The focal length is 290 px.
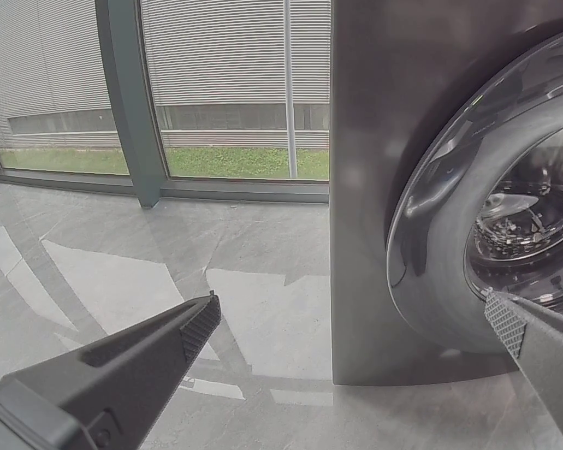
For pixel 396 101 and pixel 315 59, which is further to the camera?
pixel 315 59

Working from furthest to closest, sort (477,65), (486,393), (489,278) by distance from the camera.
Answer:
(486,393) > (489,278) > (477,65)

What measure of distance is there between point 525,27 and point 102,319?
103.7cm

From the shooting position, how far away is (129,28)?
82.5 cm

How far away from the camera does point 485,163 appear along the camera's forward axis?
0.20 m

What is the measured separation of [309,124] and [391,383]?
2.747ft

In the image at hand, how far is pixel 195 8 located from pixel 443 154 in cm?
100.1

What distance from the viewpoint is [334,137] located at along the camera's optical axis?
0.775 feet

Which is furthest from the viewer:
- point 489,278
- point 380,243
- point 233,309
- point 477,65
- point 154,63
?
point 154,63

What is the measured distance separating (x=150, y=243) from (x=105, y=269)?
7.04 inches

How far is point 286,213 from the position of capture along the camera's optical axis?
3.559ft

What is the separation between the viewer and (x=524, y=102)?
5.96 inches

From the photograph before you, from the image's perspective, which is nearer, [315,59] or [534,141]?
[534,141]

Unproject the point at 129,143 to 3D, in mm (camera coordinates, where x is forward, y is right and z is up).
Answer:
(1021, -585, 276)

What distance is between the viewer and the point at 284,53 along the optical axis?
843 millimetres

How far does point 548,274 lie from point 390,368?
0.32 m

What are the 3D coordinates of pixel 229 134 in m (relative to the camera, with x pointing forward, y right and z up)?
(1.081, -0.212, 0.340)

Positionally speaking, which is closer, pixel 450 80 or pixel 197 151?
pixel 450 80

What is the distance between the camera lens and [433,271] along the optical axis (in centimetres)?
28.0

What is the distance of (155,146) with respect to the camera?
114.4 centimetres

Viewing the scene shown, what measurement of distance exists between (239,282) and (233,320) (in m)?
0.12

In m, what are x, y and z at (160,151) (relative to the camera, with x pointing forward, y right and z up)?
(1.175, -0.521, 0.291)

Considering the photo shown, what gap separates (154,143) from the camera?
113.2 cm
